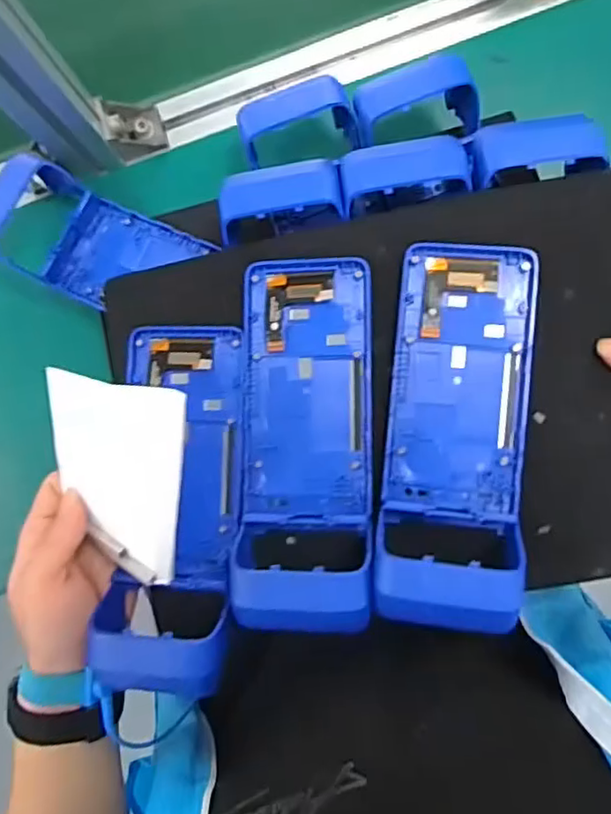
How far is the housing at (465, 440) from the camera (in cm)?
36.0
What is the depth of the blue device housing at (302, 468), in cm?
36.8
